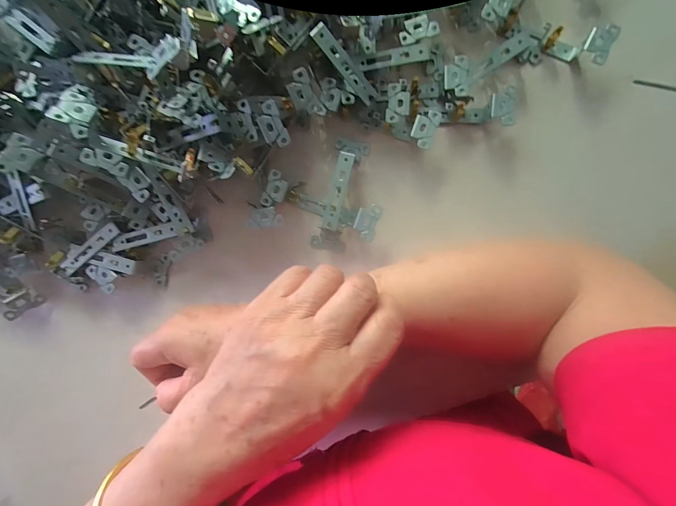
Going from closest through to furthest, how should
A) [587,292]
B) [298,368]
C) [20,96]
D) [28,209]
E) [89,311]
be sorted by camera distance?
[298,368] → [587,292] → [20,96] → [28,209] → [89,311]

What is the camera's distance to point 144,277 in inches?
12.21

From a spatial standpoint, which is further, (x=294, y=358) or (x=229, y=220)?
(x=229, y=220)

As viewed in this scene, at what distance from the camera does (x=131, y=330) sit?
1.056ft

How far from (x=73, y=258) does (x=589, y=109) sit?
49.3 centimetres

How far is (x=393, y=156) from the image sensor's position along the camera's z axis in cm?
28.6

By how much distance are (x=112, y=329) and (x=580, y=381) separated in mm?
409

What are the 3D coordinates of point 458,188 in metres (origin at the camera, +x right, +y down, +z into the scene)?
(0.108, -0.058, 0.275)

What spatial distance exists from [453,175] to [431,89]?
0.263ft

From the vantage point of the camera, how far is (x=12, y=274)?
12.25 inches

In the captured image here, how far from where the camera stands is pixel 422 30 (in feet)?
0.845

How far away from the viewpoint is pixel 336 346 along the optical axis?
15.8cm

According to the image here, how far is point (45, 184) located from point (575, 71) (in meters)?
0.478

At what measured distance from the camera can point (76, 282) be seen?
312 mm

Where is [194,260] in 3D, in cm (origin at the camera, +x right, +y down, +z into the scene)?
(-14.5, 0.8, 30.9)

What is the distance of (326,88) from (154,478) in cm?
29.9

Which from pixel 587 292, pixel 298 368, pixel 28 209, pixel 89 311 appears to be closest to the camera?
pixel 298 368

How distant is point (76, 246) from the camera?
0.297m

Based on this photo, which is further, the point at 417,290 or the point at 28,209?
the point at 28,209

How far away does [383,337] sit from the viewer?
165 mm

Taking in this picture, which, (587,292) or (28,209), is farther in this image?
(28,209)

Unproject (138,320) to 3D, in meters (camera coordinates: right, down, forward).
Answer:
(-0.208, 0.071, 0.320)

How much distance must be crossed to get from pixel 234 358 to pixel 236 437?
39 mm
